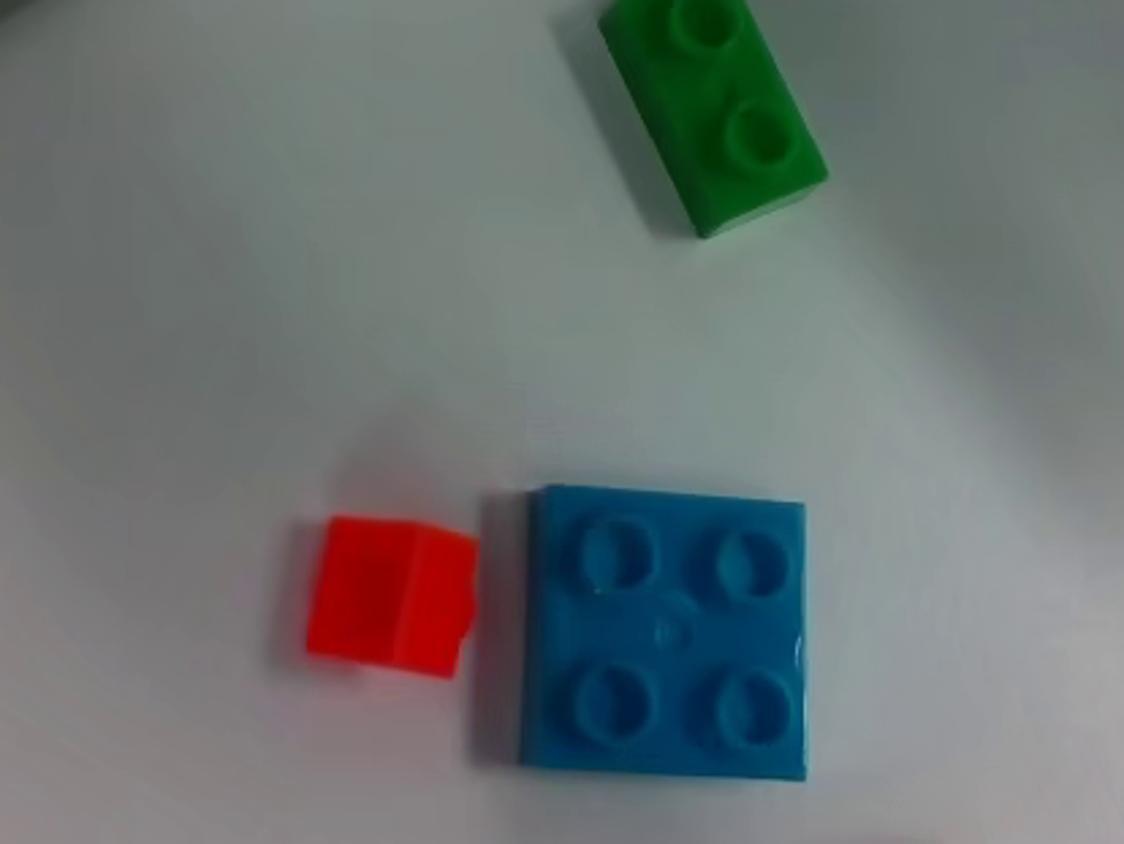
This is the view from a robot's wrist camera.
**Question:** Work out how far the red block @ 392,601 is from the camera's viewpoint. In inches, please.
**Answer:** 6.9 in.

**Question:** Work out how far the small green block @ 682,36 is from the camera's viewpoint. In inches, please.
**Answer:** 7.8 in.

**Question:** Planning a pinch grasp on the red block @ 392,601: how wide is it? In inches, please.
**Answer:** 0.7 in.

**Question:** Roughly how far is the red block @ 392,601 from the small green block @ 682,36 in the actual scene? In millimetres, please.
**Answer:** 75 mm.

